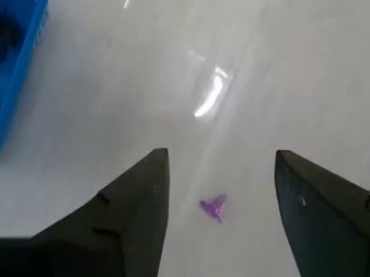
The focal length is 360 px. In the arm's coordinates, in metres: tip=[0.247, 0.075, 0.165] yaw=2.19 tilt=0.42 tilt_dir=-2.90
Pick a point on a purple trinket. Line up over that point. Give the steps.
Purple trinket: at (214, 207)
Spot straight below the gripper: (169, 136)
Error right in the image: about 0.036 m
Error up in the image: about -0.056 m
Image right, in the arm's axes = (cos(yaw), sin(yaw)) = (cos(2.19), sin(2.19)) = (-0.580, 0.814)
Image up, in the arm's axes = (-sin(yaw), cos(yaw)) = (-0.814, -0.580)
Move = error right * image right + error up * image up = 0.036 * (-0.580, 0.814) + (-0.056) * (-0.814, -0.580) = (0.025, 0.062) m
New position = tip + move = (0.247, 0.075) + (0.025, 0.062) = (0.272, 0.137) m
Length of the move = sqrt(0.025^2 + 0.062^2) = 0.067 m
Lined up already (within 0.02 m)? 0.067 >= 0.02, so no
